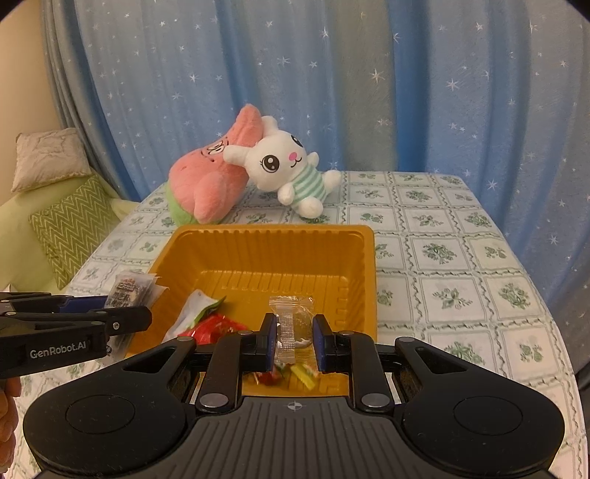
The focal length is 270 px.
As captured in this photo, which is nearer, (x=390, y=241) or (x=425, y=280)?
(x=425, y=280)

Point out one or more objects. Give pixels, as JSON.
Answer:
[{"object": "clear candy wrapper", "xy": [291, 320]}]

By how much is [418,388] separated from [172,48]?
957 mm

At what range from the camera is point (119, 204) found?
107.7 cm

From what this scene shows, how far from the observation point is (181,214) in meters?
0.433

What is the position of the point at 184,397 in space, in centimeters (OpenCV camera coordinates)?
(-3.3, 4.2, 6.9)

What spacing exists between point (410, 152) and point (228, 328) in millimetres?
584

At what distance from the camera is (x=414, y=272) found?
0.346 meters

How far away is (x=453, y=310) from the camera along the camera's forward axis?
11.47 inches

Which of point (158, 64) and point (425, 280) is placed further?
point (158, 64)

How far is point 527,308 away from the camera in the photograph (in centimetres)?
26.3

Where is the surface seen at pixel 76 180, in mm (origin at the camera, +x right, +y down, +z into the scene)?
(-1011, -346, 949)

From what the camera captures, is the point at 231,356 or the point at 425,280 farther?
the point at 425,280

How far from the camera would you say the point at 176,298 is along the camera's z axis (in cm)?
33.9

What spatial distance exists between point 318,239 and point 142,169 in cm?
110.1

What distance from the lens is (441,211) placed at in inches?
17.54

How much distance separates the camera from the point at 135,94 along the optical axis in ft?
2.603

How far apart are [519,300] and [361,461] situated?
0.374 meters
